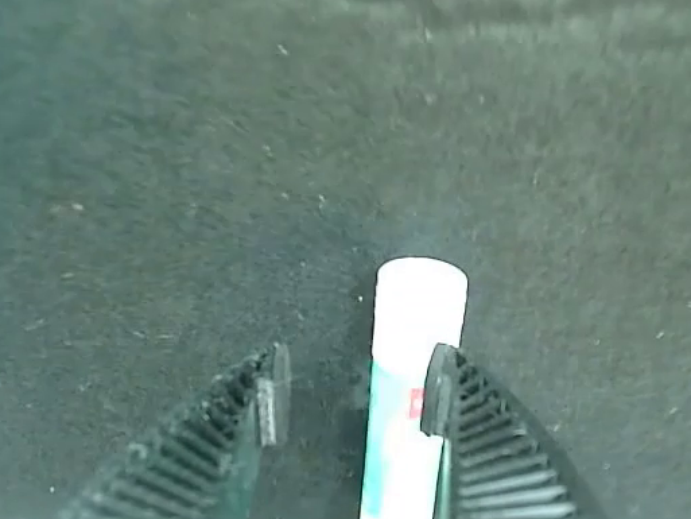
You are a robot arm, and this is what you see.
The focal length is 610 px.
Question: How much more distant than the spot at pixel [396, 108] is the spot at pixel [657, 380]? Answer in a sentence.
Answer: My estimate is 31 millimeters.

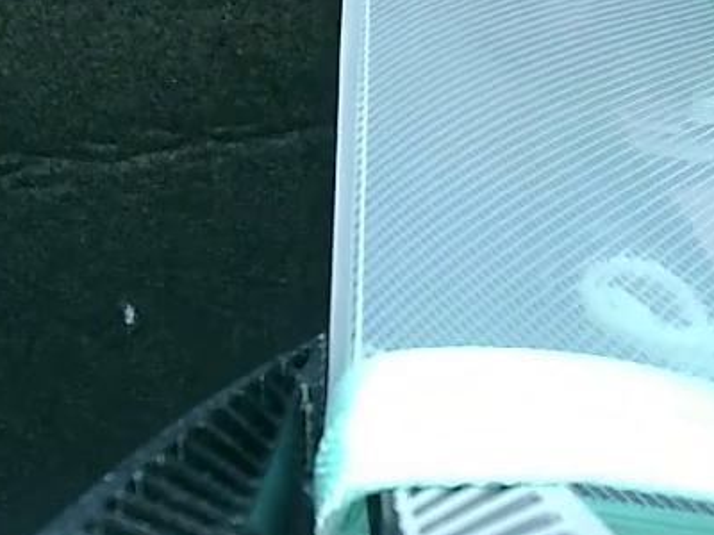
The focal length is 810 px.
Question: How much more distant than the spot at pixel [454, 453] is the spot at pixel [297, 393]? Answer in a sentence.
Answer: My estimate is 22 millimeters.

